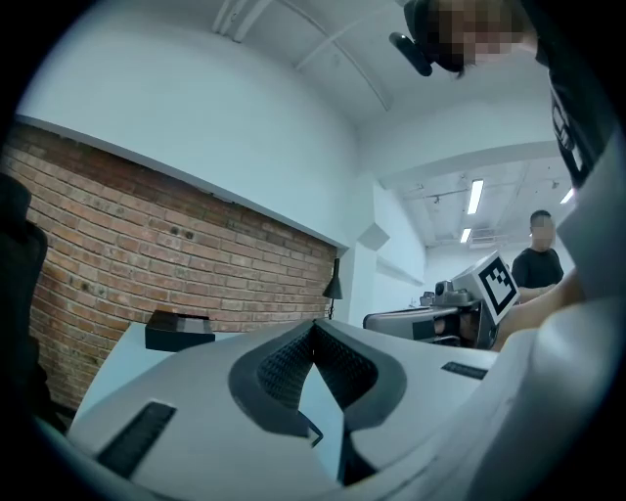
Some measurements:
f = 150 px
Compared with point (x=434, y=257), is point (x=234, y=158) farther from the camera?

No.

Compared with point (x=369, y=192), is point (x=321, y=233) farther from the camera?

No.

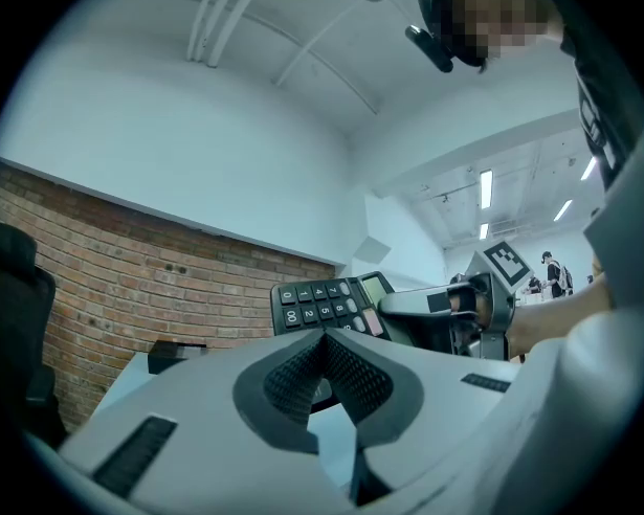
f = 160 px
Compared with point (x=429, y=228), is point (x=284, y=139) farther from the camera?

No.

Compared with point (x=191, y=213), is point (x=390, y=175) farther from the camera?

Yes.

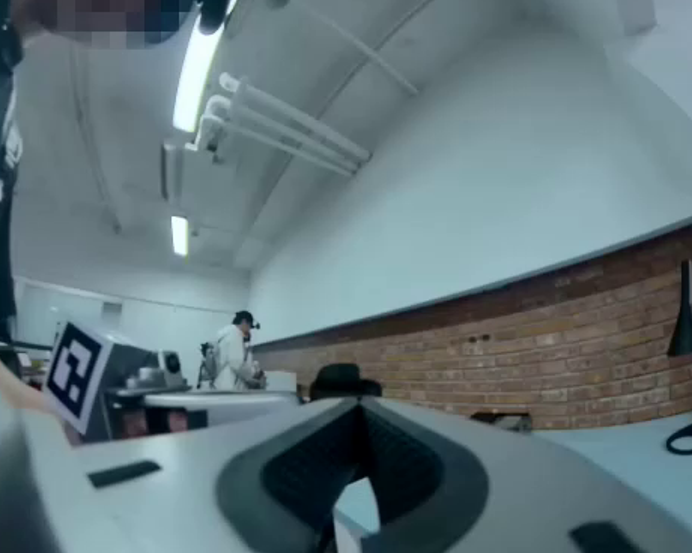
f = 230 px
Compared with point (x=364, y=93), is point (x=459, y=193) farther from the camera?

No.

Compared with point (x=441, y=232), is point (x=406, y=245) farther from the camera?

Yes.

